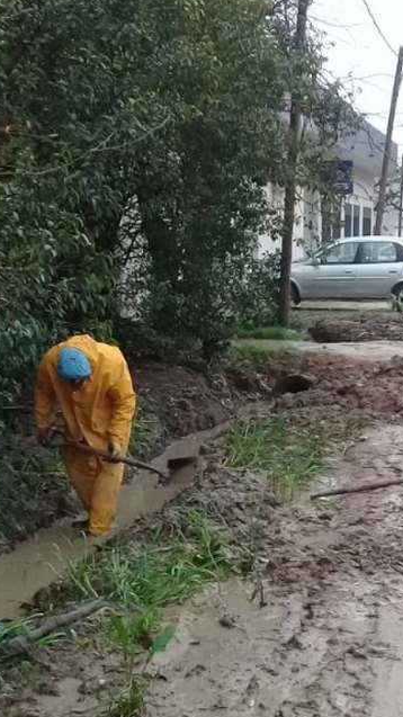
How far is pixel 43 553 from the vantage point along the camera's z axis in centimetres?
809

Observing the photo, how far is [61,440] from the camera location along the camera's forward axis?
30.1 feet

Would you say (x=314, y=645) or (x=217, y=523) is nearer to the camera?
(x=314, y=645)

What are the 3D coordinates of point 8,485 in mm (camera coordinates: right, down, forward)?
(-1372, 902, 8612)

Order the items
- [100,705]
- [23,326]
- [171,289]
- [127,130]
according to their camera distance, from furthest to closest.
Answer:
[171,289]
[127,130]
[23,326]
[100,705]

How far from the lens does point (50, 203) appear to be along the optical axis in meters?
8.01

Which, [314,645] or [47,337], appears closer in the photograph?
[314,645]

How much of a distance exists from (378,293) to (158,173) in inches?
555

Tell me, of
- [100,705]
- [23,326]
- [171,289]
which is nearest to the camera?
[100,705]

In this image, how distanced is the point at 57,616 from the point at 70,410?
7.27ft

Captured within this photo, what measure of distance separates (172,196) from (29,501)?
15.8 ft

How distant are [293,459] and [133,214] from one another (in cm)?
360

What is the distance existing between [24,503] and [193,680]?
3.35m

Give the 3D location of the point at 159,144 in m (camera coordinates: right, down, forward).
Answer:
(-0.37, -1.85, 10.90)

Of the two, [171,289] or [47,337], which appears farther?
[171,289]

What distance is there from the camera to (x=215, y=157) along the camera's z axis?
1270 centimetres

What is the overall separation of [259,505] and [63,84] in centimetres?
316

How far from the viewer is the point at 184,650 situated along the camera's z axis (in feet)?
19.2

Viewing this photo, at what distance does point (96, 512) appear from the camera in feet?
27.3

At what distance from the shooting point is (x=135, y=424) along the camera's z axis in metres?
11.2

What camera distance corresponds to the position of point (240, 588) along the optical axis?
268 inches

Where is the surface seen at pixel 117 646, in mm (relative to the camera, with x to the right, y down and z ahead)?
(-406, 1395, 5822)

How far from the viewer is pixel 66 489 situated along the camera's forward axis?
9.10 metres
